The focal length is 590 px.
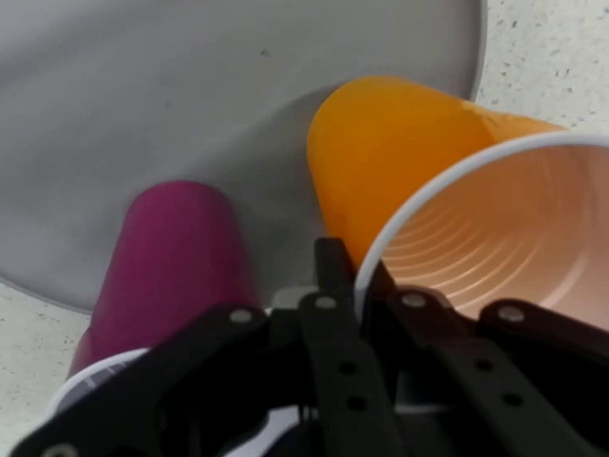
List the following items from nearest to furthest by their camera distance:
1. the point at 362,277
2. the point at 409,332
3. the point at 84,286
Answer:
1. the point at 409,332
2. the point at 362,277
3. the point at 84,286

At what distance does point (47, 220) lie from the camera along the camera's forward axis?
0.919ft

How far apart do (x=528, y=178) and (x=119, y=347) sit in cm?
14.4

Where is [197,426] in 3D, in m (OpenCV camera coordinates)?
(-0.020, 0.036, 0.107)

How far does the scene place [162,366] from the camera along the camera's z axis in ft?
0.337

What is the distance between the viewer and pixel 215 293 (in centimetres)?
20.9

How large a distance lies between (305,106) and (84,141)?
0.103 meters

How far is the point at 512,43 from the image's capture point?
273mm

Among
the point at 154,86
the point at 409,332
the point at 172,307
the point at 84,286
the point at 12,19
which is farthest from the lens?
the point at 84,286

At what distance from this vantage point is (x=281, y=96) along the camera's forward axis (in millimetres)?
263

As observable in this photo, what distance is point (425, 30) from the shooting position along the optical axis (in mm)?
254

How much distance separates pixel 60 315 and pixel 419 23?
9.56 inches

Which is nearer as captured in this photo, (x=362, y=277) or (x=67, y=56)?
(x=362, y=277)

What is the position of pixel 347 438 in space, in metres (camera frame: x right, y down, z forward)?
(0.006, 0.029, 0.082)

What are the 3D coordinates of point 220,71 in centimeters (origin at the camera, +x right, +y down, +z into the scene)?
(-3.7, -6.9, 25.2)

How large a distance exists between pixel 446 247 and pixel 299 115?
9.2 cm

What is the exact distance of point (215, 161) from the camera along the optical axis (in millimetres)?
277

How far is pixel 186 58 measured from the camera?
0.246m

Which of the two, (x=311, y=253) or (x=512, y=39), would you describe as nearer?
(x=512, y=39)

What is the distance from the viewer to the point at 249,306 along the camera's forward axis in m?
0.125

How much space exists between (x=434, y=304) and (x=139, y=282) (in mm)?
120

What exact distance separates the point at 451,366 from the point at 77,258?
0.242 metres

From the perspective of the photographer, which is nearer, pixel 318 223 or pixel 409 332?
pixel 409 332
